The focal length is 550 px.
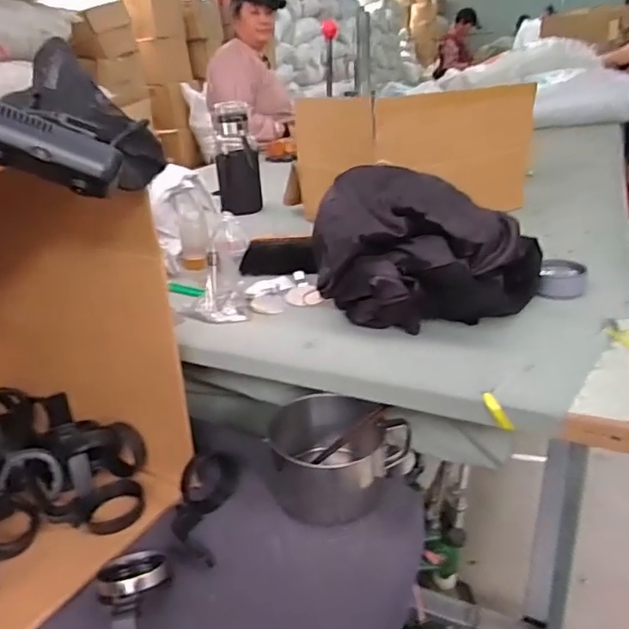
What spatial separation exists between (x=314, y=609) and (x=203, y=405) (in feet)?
1.562

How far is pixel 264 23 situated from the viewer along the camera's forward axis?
211.5 centimetres

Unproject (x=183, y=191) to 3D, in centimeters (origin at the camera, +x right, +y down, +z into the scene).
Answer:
(-19.3, -18.2, 80.9)

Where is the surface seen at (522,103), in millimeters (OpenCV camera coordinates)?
(355, -360, 940)

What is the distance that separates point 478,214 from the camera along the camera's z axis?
605mm

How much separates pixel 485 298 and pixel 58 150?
0.418 metres

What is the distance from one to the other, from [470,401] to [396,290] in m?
0.149

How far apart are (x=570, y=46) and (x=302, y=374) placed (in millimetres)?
2315

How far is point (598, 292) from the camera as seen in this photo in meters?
0.727

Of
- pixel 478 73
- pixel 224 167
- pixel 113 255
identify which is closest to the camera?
pixel 113 255

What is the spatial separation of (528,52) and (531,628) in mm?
2234

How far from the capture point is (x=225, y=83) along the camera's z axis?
2.124 m

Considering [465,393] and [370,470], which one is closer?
[465,393]

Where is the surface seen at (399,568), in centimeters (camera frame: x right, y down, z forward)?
(9.3, 27.5, 59.9)

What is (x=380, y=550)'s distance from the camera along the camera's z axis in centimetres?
60.7

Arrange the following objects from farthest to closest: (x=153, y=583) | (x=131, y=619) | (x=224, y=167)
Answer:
(x=224, y=167), (x=153, y=583), (x=131, y=619)

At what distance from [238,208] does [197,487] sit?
0.637 m

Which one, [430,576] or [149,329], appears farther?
[430,576]

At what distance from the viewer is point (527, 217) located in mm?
981

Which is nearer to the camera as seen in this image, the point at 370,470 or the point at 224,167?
the point at 370,470

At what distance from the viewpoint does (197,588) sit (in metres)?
0.547

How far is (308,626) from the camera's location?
1.786 feet

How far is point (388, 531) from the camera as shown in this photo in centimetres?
62.1
